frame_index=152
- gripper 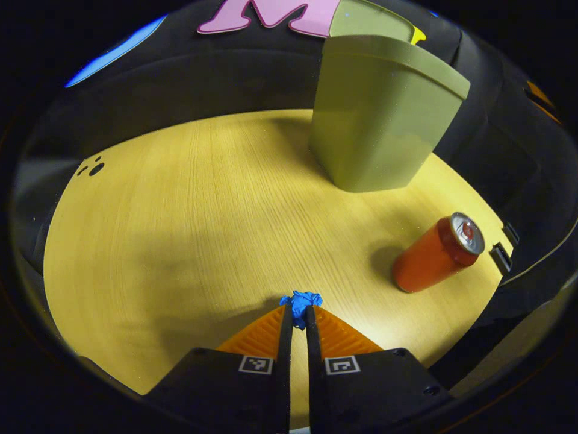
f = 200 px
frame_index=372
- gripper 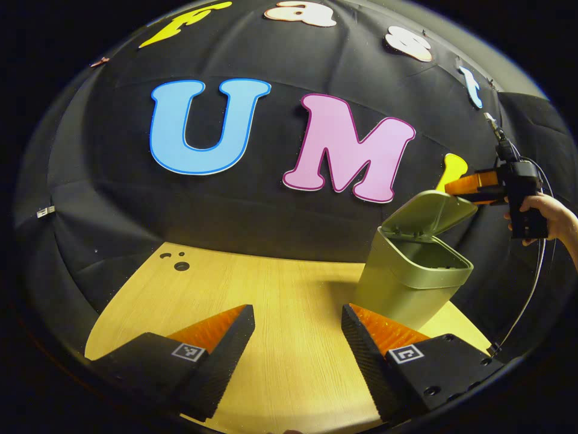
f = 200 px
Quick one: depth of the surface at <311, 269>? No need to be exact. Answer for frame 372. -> It's 628 mm away.
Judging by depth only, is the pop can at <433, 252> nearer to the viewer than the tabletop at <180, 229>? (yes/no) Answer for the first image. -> yes
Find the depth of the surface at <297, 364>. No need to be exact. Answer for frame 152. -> About 131 mm from the camera.
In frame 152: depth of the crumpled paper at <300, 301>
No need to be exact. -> 139 mm.
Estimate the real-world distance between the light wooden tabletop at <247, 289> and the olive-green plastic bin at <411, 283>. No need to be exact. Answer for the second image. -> roughly 408 mm
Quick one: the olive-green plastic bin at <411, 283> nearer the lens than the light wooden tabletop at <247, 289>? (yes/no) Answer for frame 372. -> yes
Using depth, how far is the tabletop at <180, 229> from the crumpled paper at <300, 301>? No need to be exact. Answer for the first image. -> Close to 172 mm.
